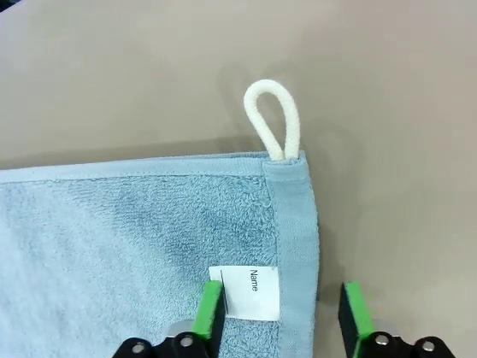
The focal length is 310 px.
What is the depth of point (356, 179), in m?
0.142
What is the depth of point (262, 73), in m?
0.132
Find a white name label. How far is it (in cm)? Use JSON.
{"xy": [251, 286], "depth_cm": 15.0}
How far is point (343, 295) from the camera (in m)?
0.138
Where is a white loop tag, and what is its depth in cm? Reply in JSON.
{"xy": [262, 85], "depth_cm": 11.9}
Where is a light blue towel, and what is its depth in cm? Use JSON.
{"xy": [111, 245], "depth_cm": 15.6}
